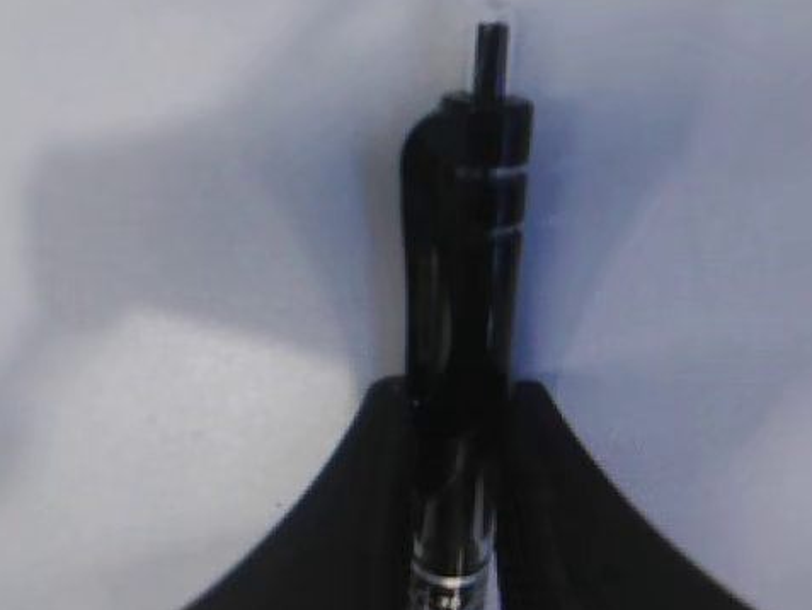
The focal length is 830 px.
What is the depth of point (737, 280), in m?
0.119
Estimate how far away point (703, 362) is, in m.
0.122
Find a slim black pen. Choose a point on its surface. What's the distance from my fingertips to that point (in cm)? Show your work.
Where the fingertips would meet: at (451, 408), depth: about 12.1 cm
Slim black pen: at (465, 154), depth: about 10.0 cm
Forward = object depth - fingertip depth = 10.0 - 12.1 = -2.1 cm
Right of the fingertips: about 0.2 cm
Down from the fingertips: about -3.5 cm
Straight-line distance = sqrt(forward^2 + right^2 + down^2) = sqrt((-2.1)^2 + 0.2^2 + (-3.5)^2) = 4.1 cm
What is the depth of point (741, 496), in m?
0.129
